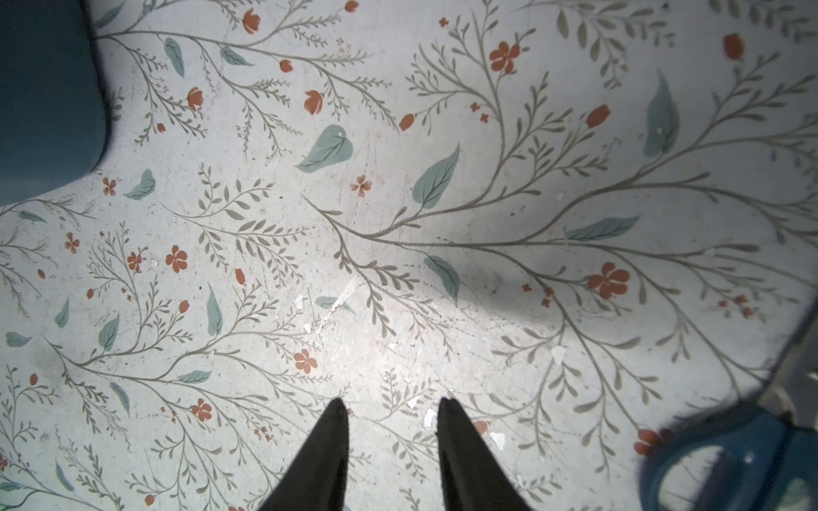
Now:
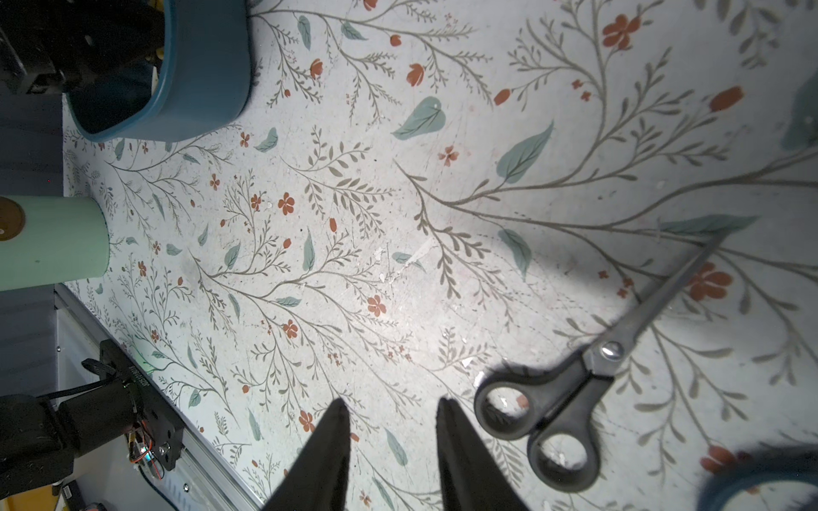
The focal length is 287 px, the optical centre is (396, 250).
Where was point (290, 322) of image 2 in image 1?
[201, 402]
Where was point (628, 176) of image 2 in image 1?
[533, 191]
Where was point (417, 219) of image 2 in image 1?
[337, 257]
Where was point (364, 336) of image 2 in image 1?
[295, 399]
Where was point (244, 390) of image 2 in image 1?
[148, 501]
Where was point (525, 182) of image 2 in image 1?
[442, 206]
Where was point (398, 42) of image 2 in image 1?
[289, 68]
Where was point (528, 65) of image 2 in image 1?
[427, 90]
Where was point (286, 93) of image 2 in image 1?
[160, 128]
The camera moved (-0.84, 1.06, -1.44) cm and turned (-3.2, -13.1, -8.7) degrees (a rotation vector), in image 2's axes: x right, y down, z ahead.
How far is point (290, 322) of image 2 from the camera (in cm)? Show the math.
Same point in image 1: (201, 402)
Lens distortion: small, but non-square pixels can throw off triangulation
Depth ≈ 23.7 cm
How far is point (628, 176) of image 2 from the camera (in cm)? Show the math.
Same point in image 1: (533, 191)
Lens distortion: small
Corrected for the turn = (533, 191) rotated by (3.2, 13.1, 8.7) degrees = (638, 194)
Parallax in y = 194 - 176 = 18 px
Pixels from centre = 194 - 250 = -56 px
Depth = (focal length × move down - pixels from centre × move ahead) / parallax = (287 × 1.06 - (-56) × (-1.44)) / 18 = (304.22 - 80.64) / 18 = 223.58 / 18 = 12.4 cm
